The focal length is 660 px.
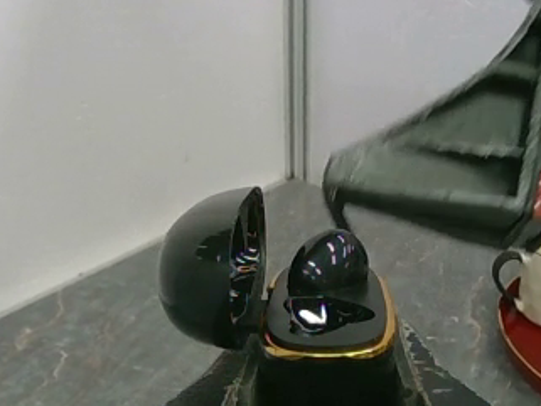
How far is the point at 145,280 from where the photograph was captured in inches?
30.88

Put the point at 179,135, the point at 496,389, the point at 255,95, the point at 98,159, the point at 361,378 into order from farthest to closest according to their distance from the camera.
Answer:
the point at 255,95
the point at 179,135
the point at 98,159
the point at 496,389
the point at 361,378

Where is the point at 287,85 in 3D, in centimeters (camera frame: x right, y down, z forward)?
(2.8, -17.9, 102.9)

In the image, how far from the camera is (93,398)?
0.603 m

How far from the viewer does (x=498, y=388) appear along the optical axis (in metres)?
0.592

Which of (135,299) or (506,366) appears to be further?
(135,299)

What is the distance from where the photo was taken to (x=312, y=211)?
3.097ft

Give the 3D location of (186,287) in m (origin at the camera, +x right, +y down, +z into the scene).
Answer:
(-0.014, 0.014, 0.111)

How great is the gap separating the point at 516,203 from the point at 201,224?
0.170 meters

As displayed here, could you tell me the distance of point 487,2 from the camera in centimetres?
80.0

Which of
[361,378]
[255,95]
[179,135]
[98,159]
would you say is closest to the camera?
[361,378]

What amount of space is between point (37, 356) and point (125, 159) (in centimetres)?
27.7

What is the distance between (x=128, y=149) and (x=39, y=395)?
333 mm

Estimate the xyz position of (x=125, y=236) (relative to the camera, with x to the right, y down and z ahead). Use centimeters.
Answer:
(-18.4, 4.4, 87.1)

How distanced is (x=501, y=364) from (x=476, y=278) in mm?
162

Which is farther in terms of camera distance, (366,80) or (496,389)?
(366,80)

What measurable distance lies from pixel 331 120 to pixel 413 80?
0.529ft

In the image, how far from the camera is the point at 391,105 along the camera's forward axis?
93.8 cm

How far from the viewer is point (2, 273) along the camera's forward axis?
75.6 cm

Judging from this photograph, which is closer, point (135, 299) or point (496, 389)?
point (496, 389)

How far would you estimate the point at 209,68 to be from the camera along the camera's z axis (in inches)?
35.58

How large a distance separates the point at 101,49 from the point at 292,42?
32.1cm

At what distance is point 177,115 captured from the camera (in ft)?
2.902
